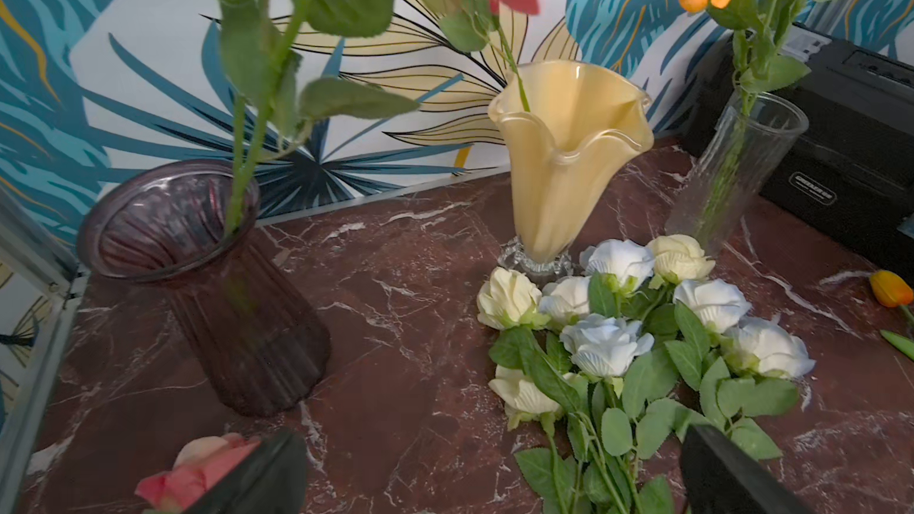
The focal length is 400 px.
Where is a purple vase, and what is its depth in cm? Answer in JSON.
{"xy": [150, 235], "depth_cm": 26.9}
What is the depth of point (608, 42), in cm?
60.1
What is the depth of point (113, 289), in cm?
45.0
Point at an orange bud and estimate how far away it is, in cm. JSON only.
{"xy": [891, 291], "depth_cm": 50.0}
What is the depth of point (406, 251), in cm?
51.6
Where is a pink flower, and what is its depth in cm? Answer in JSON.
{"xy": [209, 458], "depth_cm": 30.3}
